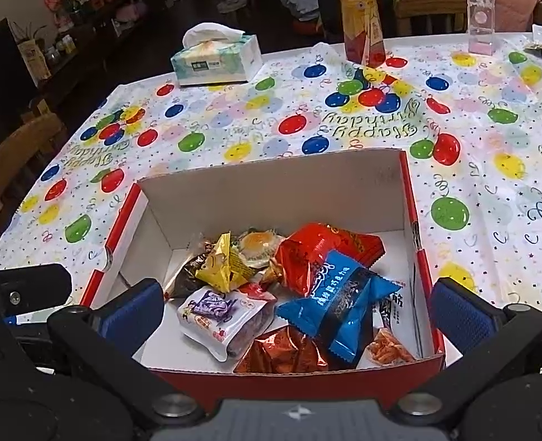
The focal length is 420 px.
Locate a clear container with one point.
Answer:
(481, 14)

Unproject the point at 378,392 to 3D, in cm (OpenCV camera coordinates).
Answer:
(6.8, 11.3, 24.8)

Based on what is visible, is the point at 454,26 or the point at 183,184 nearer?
the point at 183,184

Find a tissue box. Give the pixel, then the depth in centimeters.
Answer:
[215, 58], 73.9 centimeters

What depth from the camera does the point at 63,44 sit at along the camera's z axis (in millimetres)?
2770

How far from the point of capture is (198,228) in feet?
1.518

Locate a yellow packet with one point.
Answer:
(221, 265)

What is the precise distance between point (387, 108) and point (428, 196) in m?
0.200

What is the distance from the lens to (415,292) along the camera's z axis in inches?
13.39

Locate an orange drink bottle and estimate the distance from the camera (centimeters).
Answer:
(360, 14), 62.8 centimeters

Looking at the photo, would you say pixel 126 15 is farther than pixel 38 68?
Yes

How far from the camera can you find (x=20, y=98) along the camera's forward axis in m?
2.230

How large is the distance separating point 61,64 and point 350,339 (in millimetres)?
3105

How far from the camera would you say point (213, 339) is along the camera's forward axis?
35.9 centimetres

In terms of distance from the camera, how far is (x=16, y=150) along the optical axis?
83.2cm

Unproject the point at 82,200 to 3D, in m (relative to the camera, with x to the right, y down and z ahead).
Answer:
(-0.299, -0.027, 0.615)

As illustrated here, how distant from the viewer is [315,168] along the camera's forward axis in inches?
15.41

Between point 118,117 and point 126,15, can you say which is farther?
point 126,15

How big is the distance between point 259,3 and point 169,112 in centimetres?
306.6

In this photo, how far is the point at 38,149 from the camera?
2.919ft

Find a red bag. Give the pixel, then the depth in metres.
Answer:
[327, 254], 0.354 metres

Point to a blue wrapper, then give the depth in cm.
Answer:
(338, 305), 29.4 cm

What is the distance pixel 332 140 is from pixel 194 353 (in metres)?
0.343
